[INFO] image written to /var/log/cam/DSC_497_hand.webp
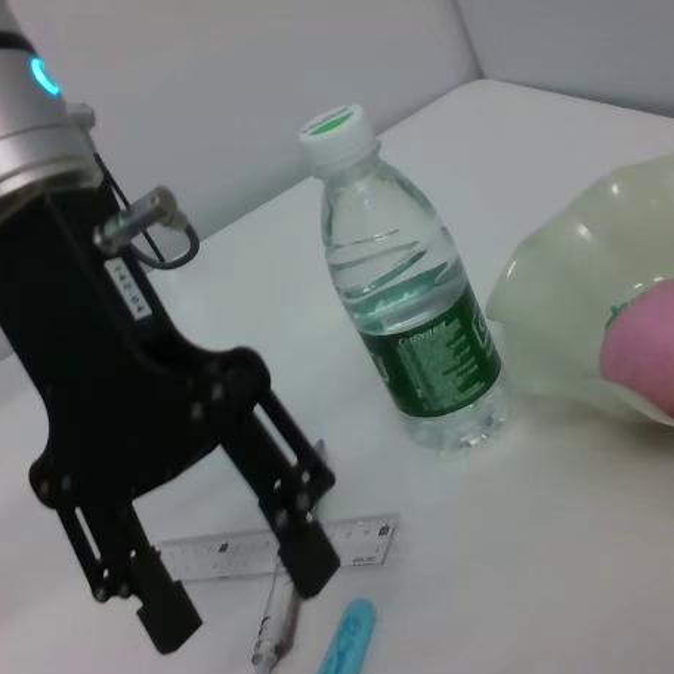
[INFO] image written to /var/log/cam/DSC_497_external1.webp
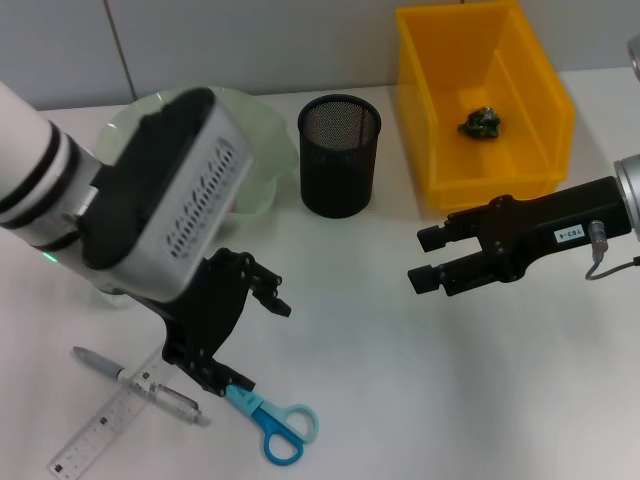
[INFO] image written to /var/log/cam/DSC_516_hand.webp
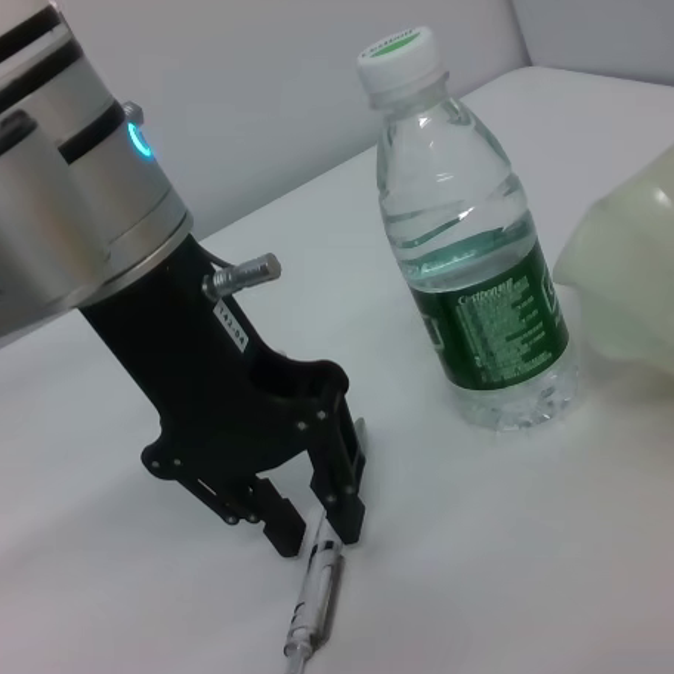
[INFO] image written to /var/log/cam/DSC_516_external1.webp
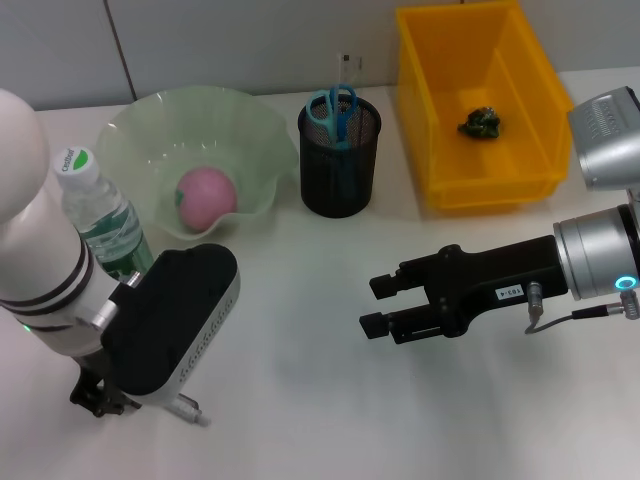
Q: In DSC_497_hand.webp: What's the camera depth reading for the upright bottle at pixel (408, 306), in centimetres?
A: roughly 40.7 centimeters
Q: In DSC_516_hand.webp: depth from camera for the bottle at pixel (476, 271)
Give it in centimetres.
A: roughly 36.4 centimeters
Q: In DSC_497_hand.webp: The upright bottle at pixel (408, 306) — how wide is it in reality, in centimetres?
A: roughly 5.9 centimeters
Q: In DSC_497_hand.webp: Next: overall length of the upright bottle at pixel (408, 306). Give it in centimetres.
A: roughly 17.9 centimeters
